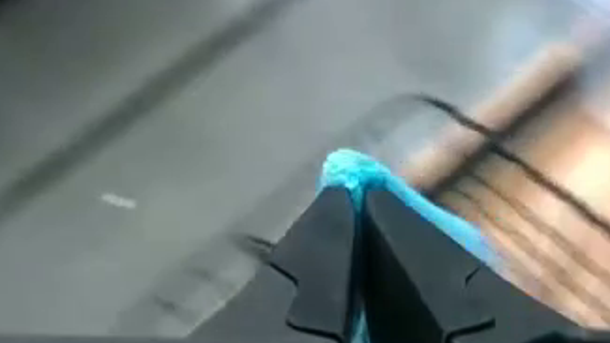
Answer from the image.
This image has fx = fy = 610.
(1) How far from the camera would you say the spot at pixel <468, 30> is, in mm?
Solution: 1636 millimetres
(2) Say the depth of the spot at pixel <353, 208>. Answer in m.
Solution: 0.10 metres
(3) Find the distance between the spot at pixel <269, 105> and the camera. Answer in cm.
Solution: 173 centimetres
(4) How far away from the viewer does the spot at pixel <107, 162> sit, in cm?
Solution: 184 centimetres
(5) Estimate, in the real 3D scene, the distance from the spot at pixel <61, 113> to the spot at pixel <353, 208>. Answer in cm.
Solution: 212 centimetres
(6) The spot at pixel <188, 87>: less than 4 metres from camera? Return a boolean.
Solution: true
